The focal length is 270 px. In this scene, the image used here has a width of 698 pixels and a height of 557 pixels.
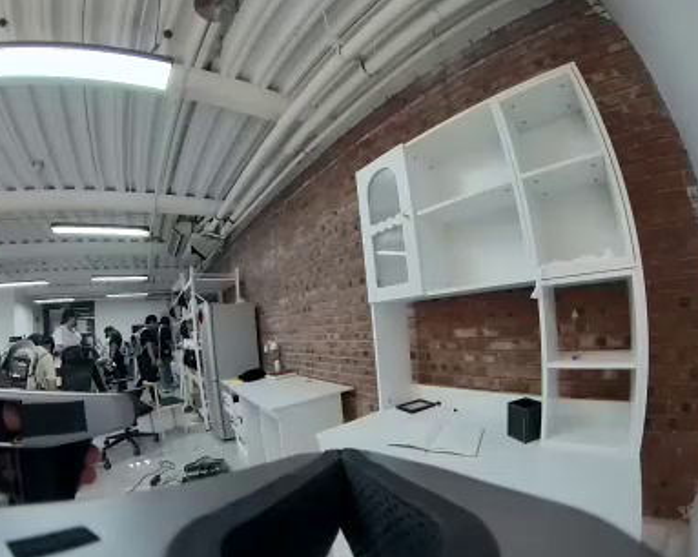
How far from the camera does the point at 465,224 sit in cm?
118.5

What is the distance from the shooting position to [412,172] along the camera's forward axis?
1.16 metres

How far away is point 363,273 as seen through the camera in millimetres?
1800

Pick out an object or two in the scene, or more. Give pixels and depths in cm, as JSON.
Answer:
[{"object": "pale spread", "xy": [441, 437], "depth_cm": 84.1}]

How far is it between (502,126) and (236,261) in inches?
144.24

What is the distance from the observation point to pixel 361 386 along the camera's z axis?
5.821 feet

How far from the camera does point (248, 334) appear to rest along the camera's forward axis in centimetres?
299.9

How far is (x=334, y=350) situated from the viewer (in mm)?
2012

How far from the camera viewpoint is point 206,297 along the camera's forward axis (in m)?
3.95

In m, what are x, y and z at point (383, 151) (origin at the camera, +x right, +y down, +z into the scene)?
(0.218, -0.803, 1.700)

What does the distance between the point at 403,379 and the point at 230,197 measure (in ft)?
7.99

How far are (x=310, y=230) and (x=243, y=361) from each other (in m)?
1.69

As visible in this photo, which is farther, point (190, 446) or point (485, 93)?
point (190, 446)

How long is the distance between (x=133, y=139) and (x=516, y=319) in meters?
3.25

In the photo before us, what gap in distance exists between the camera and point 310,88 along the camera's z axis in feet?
4.94

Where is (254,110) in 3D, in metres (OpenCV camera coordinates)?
(-0.681, -1.259, 1.861)

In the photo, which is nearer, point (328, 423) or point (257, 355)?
point (328, 423)

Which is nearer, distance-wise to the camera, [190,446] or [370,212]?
[370,212]
